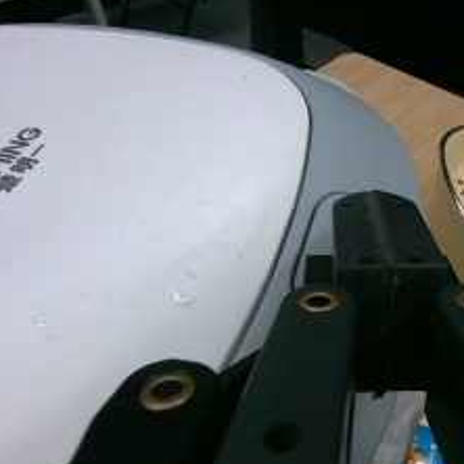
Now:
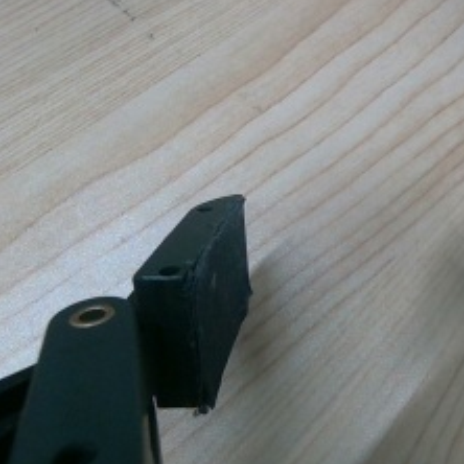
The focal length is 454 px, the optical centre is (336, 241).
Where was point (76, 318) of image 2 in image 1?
on the gripper
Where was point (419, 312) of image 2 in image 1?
out of view
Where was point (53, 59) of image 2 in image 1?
out of view
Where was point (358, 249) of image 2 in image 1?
out of view
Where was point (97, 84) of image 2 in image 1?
out of view
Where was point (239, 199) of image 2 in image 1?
on the gripper
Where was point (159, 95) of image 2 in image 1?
out of view
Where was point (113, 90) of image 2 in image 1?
out of view
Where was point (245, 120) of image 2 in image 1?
out of view
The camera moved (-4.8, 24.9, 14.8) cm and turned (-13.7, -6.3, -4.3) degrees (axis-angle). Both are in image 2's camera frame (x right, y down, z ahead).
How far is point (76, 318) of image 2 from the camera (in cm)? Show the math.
Match in image 1: it moves with the camera, so can't triangulate
Depth: about 6.7 cm
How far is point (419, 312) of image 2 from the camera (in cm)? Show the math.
Match in image 1: out of view, so can't triangulate
Depth: about 10.4 cm
